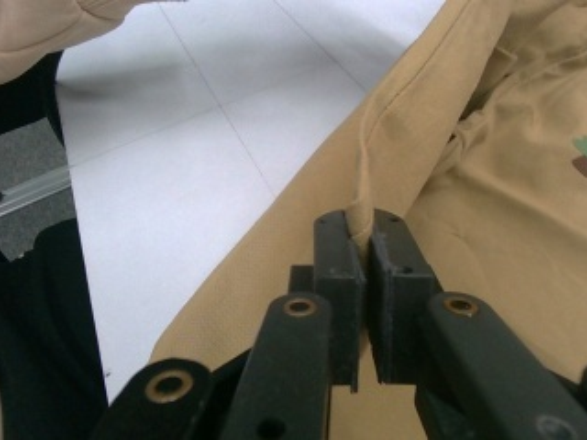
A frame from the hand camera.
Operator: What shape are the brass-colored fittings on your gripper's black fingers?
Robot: They are round rings with a hole in the middle.
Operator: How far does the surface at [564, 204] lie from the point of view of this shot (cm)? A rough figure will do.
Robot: Looks like 19 cm.
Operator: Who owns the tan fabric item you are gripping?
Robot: I can't tell who owns it from the photo.
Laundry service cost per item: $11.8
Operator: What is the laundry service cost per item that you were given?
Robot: $11.8 per item
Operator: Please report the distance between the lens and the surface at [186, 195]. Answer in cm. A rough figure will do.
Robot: The surface at [186, 195] sits about 24 cm away.
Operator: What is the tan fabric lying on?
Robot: A white tabletop.
